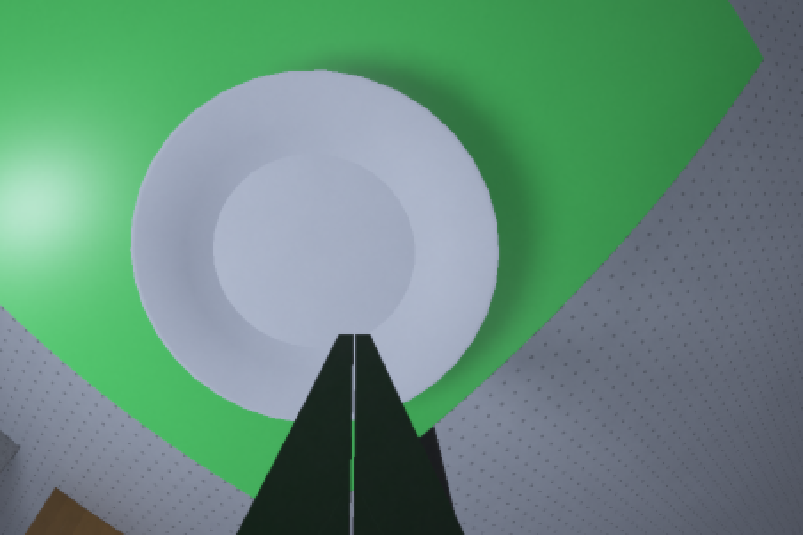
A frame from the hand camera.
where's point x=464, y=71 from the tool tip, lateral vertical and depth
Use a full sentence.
Expressed in the hand's own frame, the displacement to point x=464, y=71 is 6.2 cm to the right, 9.5 cm up and 14.6 cm forward.
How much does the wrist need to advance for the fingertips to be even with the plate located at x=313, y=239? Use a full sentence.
To be level with the plate, the gripper must still advance 14.0 cm.
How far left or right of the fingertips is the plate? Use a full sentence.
I need to move sideways to line up with the plate, and the move is 2.5 cm to the left.
